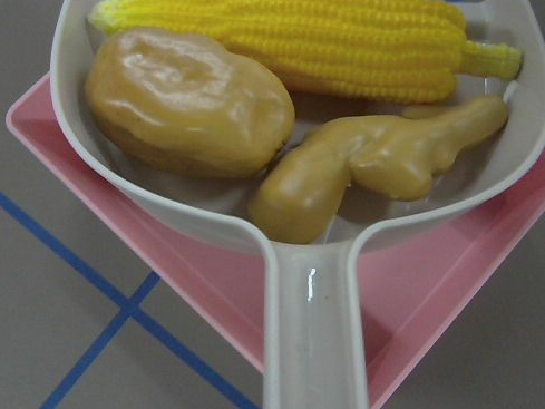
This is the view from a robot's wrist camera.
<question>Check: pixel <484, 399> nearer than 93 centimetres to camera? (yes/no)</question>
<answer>yes</answer>
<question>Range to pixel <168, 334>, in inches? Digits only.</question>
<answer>16.5</answer>
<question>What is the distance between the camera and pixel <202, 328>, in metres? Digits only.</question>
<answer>0.417</answer>
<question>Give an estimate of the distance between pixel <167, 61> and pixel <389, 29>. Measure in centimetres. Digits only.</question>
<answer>9.3</answer>
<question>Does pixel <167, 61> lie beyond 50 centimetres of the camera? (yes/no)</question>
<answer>no</answer>
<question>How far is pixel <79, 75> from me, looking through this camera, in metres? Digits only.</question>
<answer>0.220</answer>
